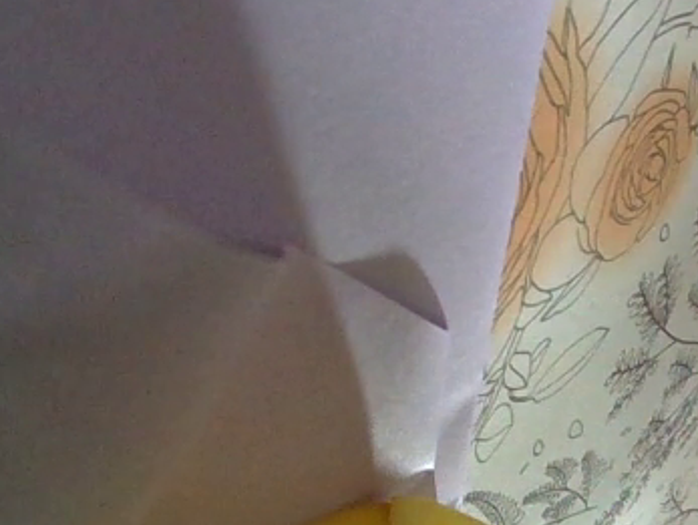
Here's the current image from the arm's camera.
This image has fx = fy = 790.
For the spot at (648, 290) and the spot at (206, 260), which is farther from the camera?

The farther one is the spot at (648, 290).

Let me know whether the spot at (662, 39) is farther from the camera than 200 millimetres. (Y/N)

N

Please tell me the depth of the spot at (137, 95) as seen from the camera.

About 50 millimetres from the camera.

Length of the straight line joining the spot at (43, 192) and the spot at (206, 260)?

Just about 14 millimetres.

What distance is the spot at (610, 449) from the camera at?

Looks like 156 millimetres.

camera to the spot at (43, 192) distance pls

Close to 49 millimetres.

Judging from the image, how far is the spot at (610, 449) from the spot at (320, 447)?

97 millimetres

